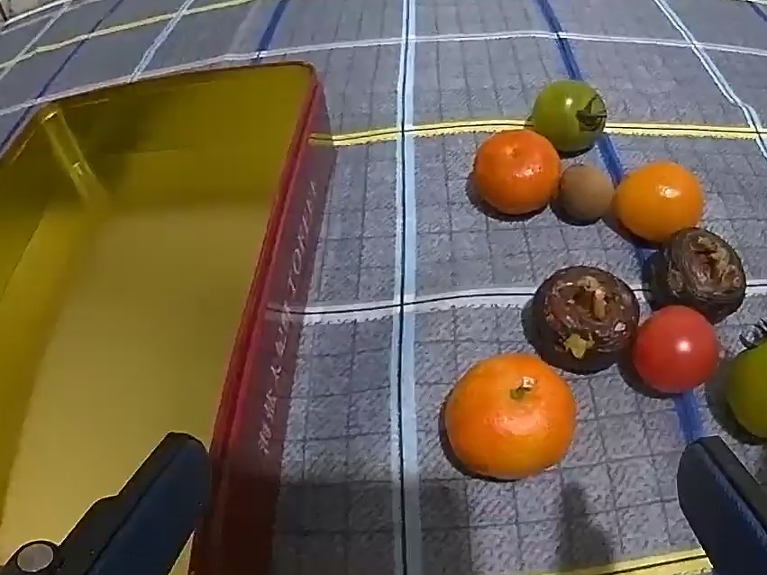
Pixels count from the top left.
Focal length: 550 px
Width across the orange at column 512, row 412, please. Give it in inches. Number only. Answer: 1.6
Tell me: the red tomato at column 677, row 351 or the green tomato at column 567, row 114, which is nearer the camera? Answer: red tomato
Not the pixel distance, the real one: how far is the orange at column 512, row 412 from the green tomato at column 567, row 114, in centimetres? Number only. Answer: 15.3
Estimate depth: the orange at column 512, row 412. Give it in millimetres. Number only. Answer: 157
